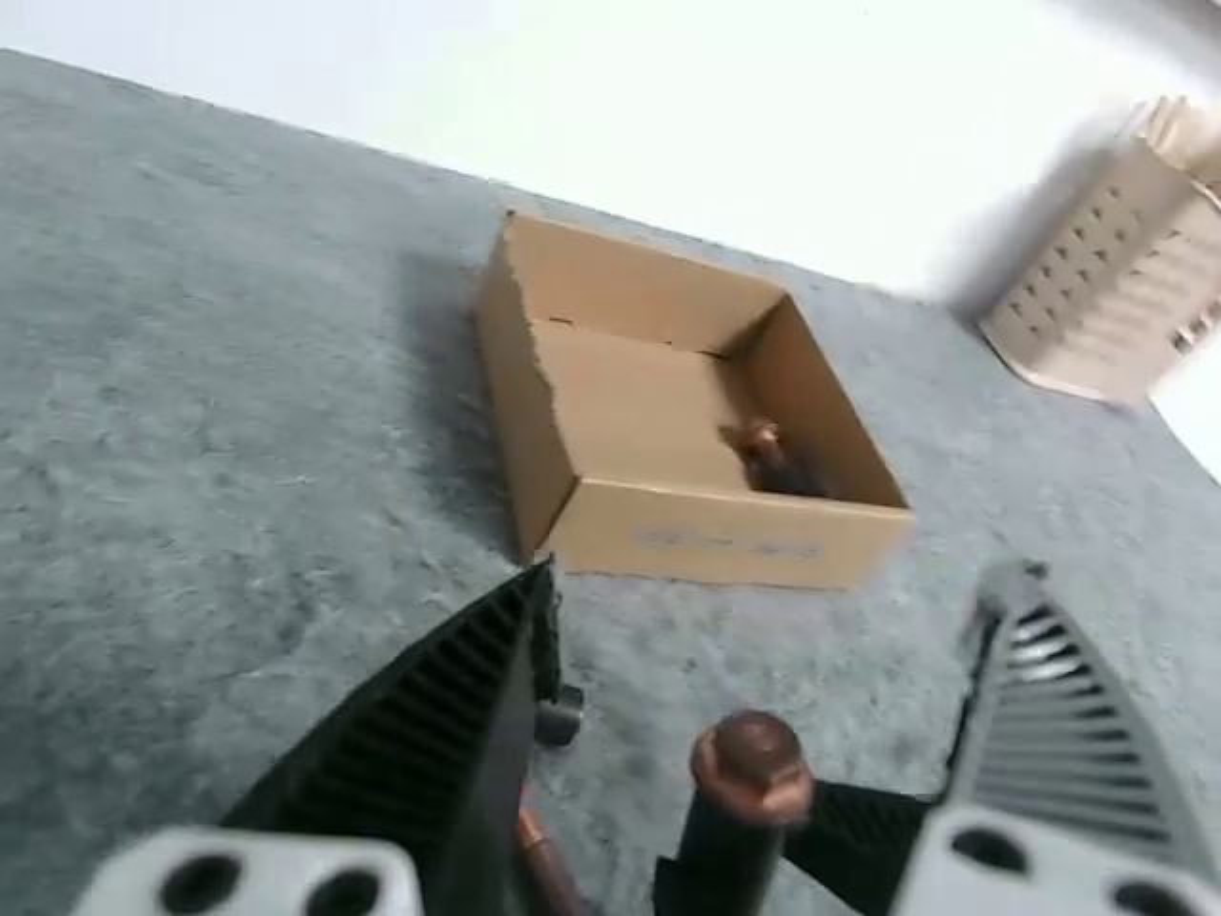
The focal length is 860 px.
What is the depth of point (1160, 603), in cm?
48.6
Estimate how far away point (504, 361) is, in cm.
35.0
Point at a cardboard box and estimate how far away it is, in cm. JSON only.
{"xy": [706, 550], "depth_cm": 32.2}
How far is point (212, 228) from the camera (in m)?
0.362
